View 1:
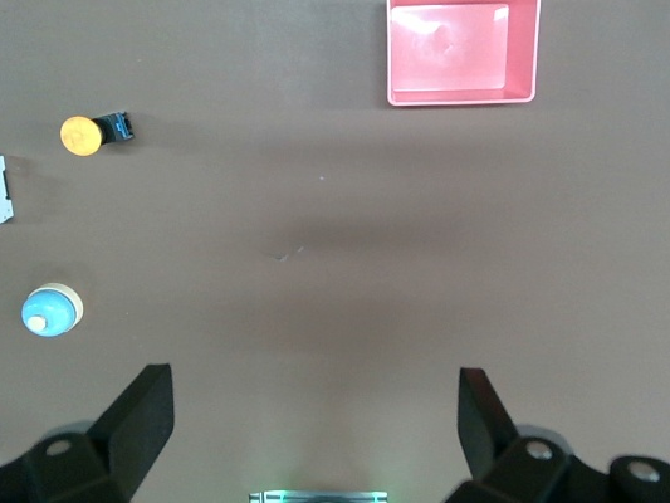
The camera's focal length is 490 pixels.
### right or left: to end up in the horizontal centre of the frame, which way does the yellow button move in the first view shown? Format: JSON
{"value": "right"}

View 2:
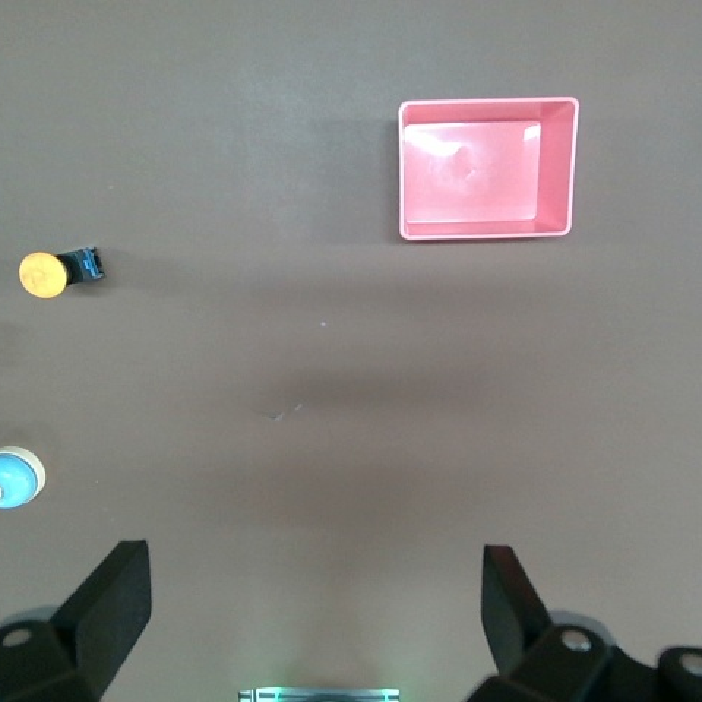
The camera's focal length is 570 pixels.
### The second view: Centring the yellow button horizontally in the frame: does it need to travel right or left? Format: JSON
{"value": "right"}

